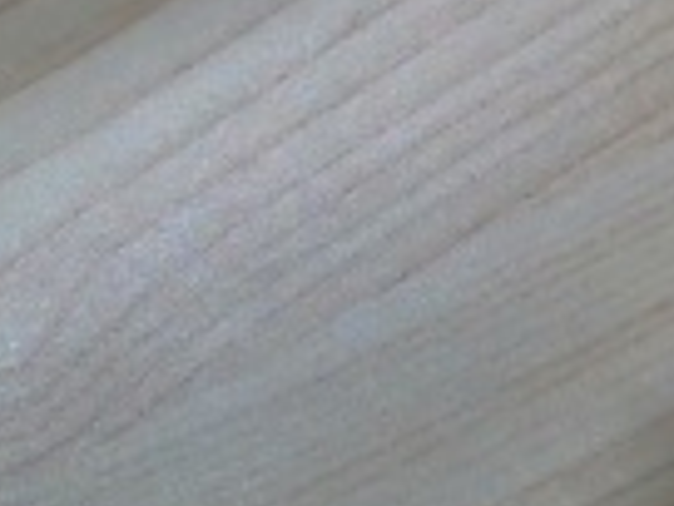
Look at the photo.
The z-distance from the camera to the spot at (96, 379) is 119 millimeters.
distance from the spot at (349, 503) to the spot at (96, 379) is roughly 31 millimeters
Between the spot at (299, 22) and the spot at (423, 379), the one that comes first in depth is the spot at (423, 379).
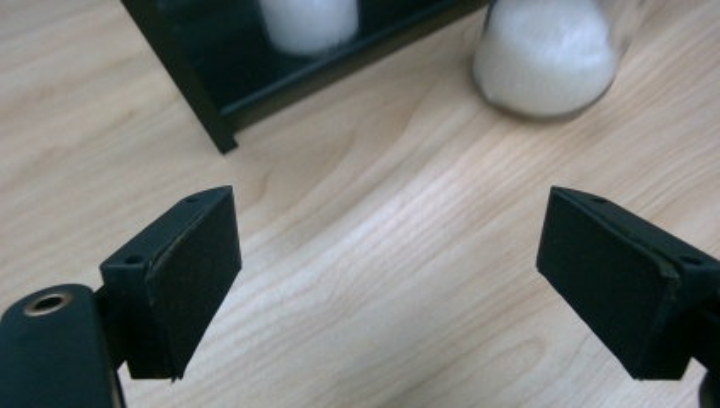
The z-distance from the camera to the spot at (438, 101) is 209 millimeters.
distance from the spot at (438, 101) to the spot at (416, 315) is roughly 122 millimeters
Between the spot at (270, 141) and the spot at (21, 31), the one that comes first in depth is the spot at (270, 141).
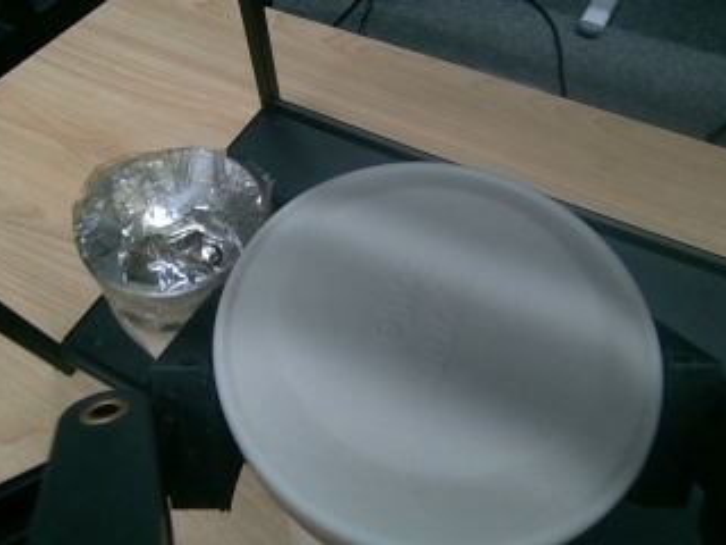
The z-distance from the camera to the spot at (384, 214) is 86 millimeters.
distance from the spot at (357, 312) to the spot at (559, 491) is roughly 36 millimeters
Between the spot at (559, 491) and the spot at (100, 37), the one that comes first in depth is the spot at (559, 491).
